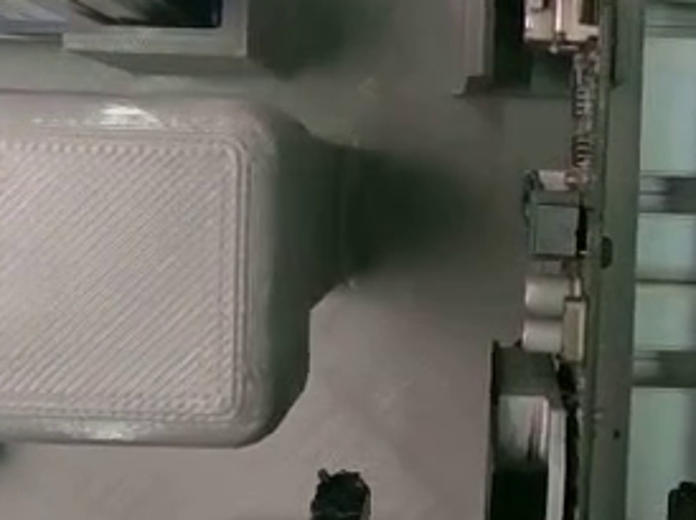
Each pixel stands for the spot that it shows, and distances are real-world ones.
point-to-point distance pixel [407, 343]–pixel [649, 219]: 61 mm
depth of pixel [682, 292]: 221 mm
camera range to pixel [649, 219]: 221 mm
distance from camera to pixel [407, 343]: 223 mm
